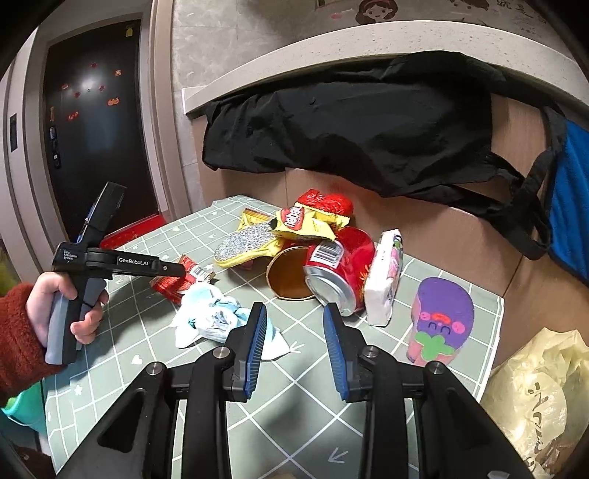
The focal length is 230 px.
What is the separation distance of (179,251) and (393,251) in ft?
1.105

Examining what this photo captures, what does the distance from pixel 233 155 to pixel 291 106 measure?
0.677ft

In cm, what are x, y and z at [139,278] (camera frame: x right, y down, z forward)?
(-24.8, 4.5, 30.3)

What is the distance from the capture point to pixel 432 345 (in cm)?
15.1

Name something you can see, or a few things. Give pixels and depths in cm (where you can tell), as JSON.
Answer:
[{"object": "yellowish plastic bag", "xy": [538, 398]}, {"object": "black cloth bag", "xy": [368, 122], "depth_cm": 23.7}, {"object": "white packet", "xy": [385, 276], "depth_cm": 20.0}, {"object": "red soda can", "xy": [339, 269], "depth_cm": 19.5}]

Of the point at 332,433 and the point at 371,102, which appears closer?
the point at 332,433

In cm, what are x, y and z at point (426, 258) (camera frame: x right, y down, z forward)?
(19.3, 1.2, 28.8)

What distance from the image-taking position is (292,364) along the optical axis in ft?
0.603

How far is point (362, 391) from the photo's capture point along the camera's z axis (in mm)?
63

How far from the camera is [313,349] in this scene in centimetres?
19.6

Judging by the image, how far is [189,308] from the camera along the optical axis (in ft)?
0.730

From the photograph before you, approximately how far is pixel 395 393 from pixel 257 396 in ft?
0.470

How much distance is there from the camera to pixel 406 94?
19.4 centimetres

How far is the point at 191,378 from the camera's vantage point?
0.200ft

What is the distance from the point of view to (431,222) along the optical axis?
10.40 inches

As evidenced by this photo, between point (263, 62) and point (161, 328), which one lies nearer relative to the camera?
point (161, 328)

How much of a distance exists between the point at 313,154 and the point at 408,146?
0.541 ft

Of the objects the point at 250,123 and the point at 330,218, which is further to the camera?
the point at 250,123
